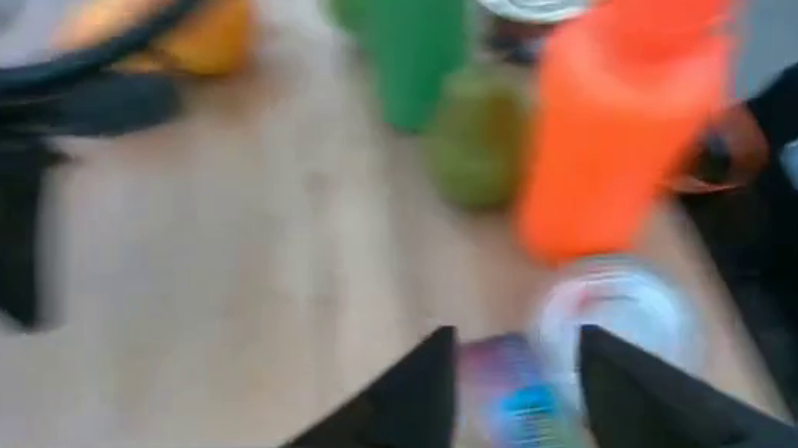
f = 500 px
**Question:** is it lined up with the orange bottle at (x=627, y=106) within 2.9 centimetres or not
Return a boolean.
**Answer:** False

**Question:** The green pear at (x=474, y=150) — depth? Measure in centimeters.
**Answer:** 26.3 centimetres.

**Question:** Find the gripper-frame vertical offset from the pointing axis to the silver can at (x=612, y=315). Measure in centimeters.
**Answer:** 5.7 centimetres down.

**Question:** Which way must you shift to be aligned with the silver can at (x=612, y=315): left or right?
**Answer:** Right.

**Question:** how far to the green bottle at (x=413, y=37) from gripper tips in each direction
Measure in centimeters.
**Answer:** 4.2 centimetres left, 7.6 centimetres up and 20.3 centimetres forward.

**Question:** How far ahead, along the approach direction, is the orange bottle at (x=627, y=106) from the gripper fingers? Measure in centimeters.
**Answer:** 9.3 centimetres.

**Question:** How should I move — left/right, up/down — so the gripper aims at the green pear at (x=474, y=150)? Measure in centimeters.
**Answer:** 0.8 centimetres left and 1.8 centimetres up.

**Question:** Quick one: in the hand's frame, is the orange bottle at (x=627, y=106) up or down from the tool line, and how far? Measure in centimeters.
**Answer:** 4.5 centimetres up.

